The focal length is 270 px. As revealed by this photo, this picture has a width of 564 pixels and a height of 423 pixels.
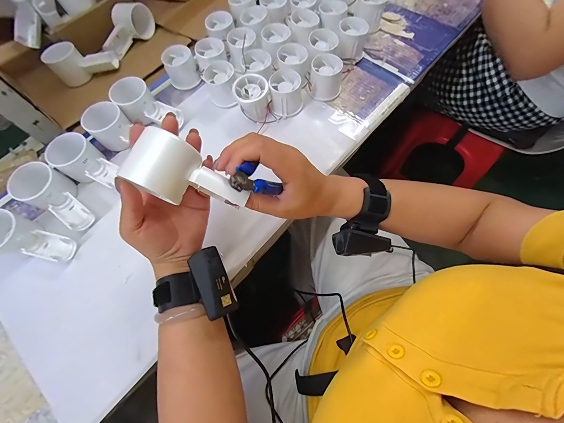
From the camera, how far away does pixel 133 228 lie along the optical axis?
27.1 cm

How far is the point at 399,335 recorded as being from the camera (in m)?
0.233

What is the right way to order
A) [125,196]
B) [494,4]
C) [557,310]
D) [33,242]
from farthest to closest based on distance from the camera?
[494,4]
[33,242]
[125,196]
[557,310]

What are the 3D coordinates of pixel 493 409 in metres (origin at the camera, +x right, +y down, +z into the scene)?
(0.127, 0.119, 0.163)

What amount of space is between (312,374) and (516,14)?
64.7 cm

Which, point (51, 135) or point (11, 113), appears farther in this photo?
point (51, 135)

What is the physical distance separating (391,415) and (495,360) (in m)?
0.081

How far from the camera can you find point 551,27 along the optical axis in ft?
1.376

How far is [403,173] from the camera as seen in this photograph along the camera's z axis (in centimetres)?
104.1

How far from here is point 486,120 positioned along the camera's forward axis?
67.9 centimetres

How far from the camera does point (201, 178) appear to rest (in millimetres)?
257

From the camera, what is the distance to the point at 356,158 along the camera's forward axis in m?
1.108

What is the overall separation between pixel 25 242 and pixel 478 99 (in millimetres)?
933

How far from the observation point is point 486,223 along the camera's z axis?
0.307 m

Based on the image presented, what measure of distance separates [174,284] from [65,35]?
53.1 centimetres

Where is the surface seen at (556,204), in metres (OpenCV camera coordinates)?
(1.244, -0.032, 1.224)

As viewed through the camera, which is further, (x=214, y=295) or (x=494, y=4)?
(x=494, y=4)

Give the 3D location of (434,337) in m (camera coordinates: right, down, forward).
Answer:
(0.123, 0.101, 0.217)

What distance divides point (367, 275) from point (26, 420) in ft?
1.626

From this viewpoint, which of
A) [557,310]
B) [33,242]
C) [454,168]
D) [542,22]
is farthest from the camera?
[454,168]

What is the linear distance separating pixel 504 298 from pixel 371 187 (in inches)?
6.24

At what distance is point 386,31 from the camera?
1.743 feet

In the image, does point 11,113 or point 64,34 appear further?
point 64,34
